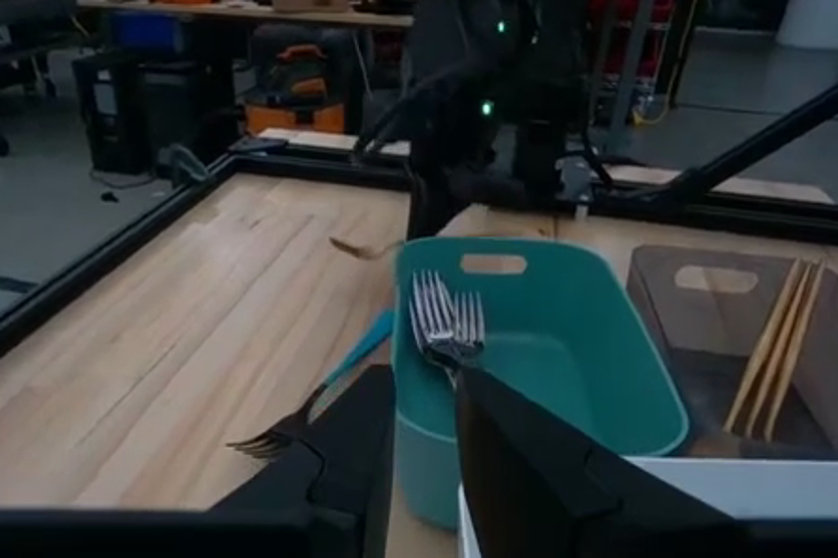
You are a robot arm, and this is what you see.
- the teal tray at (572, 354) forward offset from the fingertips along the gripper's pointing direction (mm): 312
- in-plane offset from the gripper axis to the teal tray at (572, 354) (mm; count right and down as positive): [132, 139]
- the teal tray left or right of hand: right
